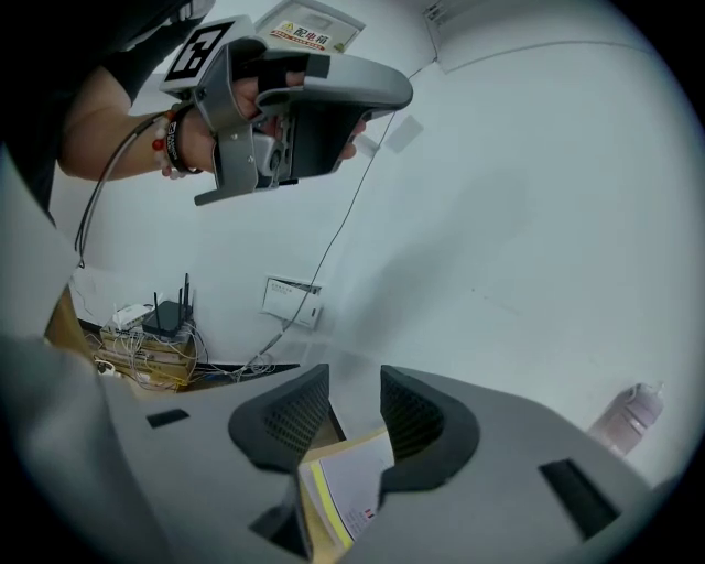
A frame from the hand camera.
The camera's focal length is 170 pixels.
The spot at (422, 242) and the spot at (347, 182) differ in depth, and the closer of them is the spot at (422, 242).
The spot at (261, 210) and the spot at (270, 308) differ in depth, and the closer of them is the spot at (261, 210).
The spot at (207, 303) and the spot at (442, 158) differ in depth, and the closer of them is the spot at (442, 158).
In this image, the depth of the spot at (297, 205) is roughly 70.7 cm.
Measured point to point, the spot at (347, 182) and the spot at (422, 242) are 49.7 cm apart.
